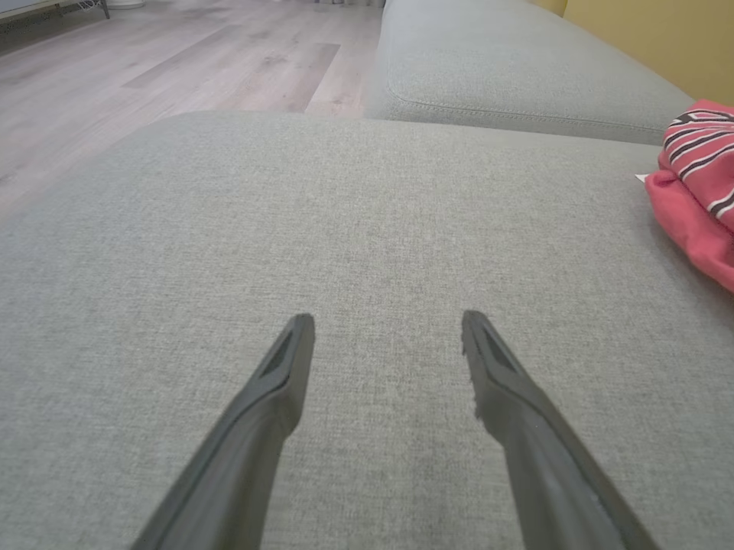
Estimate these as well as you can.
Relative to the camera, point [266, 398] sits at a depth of 76 millimeters.
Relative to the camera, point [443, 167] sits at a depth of 278 millimeters.
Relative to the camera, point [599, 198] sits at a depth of 250 millimeters.
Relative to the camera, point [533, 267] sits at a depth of 195 millimeters.
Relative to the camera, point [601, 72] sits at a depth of 586 millimeters.
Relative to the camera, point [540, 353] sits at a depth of 158 millimeters.
